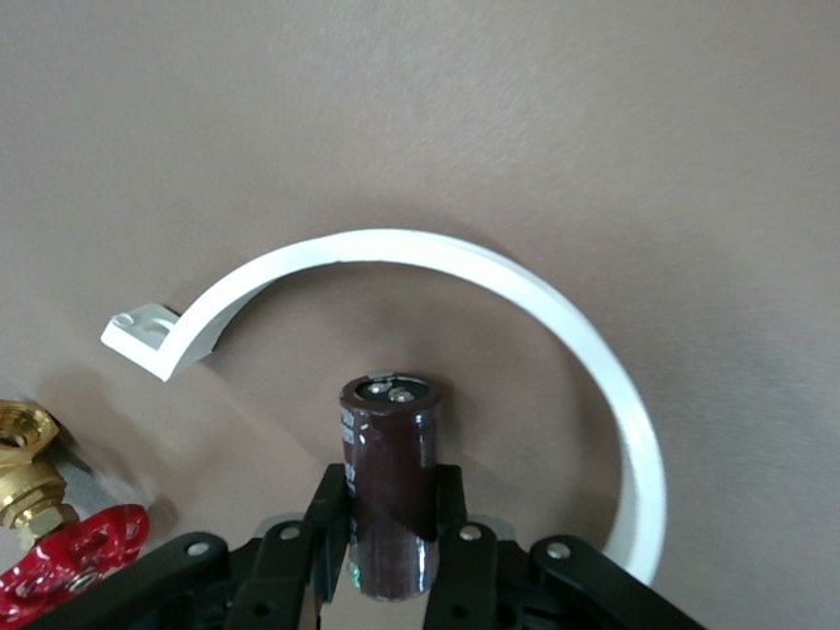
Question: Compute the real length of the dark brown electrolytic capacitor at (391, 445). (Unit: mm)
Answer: 65 mm

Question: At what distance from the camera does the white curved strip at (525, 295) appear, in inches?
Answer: 5.3 in

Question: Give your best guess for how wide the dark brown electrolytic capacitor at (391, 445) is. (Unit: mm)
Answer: 25 mm

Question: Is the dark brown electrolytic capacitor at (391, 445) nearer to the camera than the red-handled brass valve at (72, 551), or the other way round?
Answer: The dark brown electrolytic capacitor

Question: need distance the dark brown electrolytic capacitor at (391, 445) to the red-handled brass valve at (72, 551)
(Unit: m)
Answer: 0.114 m

